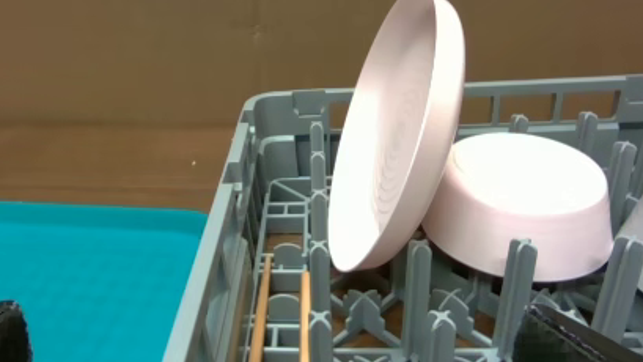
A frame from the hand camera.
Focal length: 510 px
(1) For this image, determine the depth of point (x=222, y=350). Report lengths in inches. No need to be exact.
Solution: 10
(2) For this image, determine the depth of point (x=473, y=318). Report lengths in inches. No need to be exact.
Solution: 14
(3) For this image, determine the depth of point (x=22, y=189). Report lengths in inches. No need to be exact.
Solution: 20
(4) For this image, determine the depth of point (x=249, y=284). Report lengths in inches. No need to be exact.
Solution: 13
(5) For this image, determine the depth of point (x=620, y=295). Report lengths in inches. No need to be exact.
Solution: 11
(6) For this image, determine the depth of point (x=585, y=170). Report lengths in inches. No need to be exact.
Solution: 13
